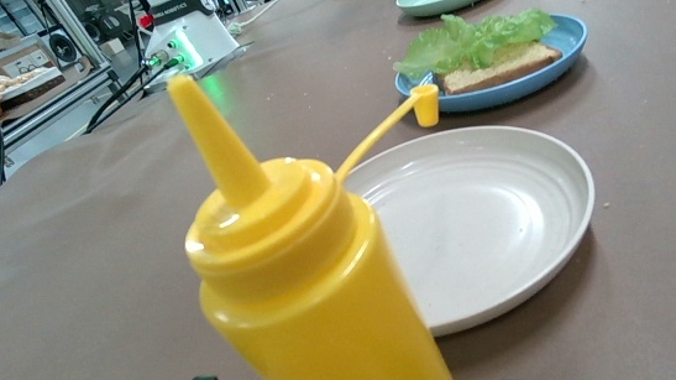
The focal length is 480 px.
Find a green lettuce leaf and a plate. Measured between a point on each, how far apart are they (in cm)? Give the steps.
Green lettuce leaf: at (449, 47), depth ≈ 51.2 cm
Plate: at (485, 208), depth ≈ 32.3 cm
Offset across the image ≈ 17.5 cm
Depth offset = 51.2 − 32.3 = 18.9 cm
Distance = √(offset across the image² + depth offset²) = √(17.5² + 18.9²) = 25.8 cm
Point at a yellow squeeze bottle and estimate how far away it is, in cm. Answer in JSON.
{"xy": [303, 289], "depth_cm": 9.8}
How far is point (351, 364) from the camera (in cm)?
11.0
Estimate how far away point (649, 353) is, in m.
0.21
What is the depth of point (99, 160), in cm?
74.4
